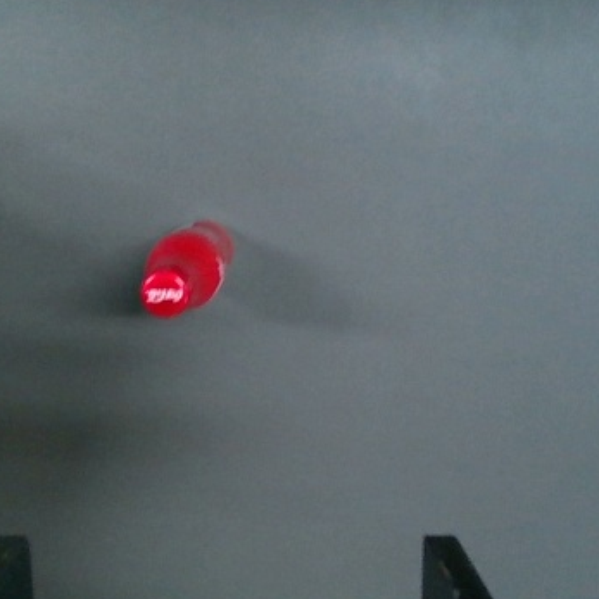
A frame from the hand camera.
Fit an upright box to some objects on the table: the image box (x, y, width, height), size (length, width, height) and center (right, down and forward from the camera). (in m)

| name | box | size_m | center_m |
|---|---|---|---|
| red bottle | [140, 221, 93, 97] | [0.044, 0.041, 0.185] | [-0.072, -0.031, 0.466] |

